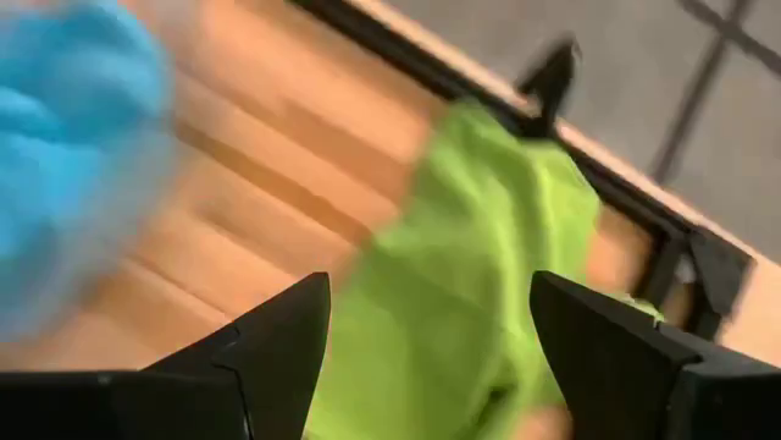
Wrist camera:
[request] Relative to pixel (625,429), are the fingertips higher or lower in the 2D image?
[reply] In the 2D image, the fingertips appear higher than pixel (625,429).
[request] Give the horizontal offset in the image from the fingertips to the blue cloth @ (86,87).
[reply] Close to 20.1 centimetres to the left.
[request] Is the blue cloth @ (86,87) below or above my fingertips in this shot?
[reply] The blue cloth @ (86,87) appears above the fingertips in the shot.
